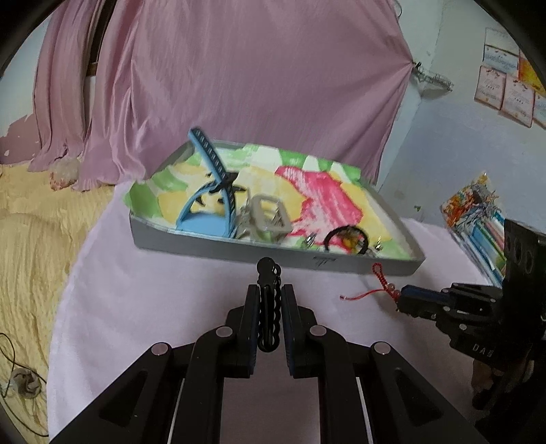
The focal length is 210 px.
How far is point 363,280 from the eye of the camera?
0.715 ft

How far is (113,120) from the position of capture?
565 millimetres

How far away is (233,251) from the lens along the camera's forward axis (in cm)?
18.0

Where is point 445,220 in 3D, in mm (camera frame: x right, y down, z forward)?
(964, -95, 856)

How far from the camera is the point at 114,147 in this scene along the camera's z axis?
574mm

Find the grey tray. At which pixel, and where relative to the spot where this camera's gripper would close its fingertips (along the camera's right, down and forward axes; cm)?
(239, 249), offset (-2.6, -2.5, 4.8)

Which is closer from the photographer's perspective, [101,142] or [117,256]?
[117,256]

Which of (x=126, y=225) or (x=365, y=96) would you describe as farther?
(x=365, y=96)

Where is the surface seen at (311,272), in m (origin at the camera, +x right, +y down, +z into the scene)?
(0.041, 0.035, 0.206)

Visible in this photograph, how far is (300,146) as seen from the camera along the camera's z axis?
970 millimetres

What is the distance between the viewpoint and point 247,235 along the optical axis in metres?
0.21

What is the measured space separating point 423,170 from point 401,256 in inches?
45.80

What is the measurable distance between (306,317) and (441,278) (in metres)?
0.34

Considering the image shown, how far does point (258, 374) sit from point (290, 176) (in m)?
0.31

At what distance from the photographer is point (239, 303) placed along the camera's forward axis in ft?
0.54

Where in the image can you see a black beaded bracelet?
(270, 307)

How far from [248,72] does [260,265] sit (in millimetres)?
920

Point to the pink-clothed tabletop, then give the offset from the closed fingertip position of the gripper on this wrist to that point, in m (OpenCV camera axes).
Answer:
(171, 290), offset (-0.080, 0.008, 0.023)

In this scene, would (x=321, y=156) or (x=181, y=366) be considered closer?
(x=181, y=366)

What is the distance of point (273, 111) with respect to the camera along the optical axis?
0.84 m
